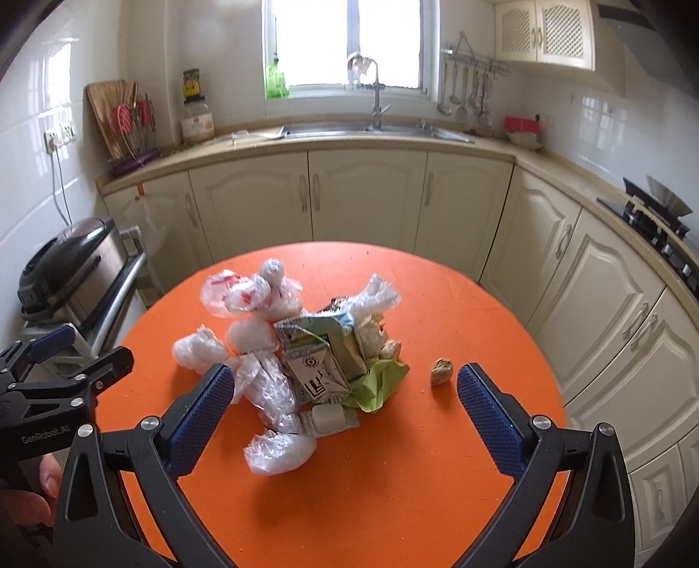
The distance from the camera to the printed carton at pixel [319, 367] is 20 centimeters.
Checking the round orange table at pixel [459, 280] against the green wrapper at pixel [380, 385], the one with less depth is the green wrapper.
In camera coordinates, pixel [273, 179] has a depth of 86 centimeters.
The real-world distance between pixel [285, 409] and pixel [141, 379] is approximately 20 centimeters.
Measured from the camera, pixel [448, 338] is 30 centimeters away.
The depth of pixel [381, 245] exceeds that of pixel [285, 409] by 89 centimeters.
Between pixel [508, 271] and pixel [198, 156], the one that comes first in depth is pixel [198, 156].
